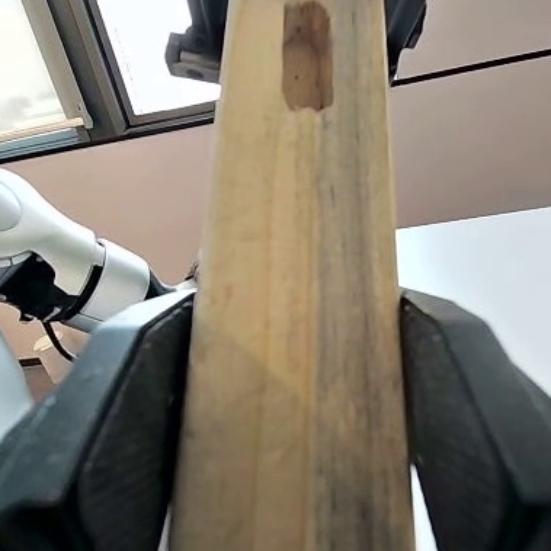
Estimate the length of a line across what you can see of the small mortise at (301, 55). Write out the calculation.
True span ≈ 1.2 cm
Opposite edges: (282, 55), (332, 55)
Span in pixels = 332 - 282 = 50 px
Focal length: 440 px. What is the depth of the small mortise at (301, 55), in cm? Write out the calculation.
Distance = focal length * true span / span in pixels = 440 * 1.2 / 50 = 10.6 cm
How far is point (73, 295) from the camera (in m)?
0.336
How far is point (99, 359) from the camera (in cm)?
6.8
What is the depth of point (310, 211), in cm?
9.5
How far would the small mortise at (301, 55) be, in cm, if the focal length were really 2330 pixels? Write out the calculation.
Distance = focal length * true span / span in pixels = 2330 * 1.2 / 50 = 55.9 cm
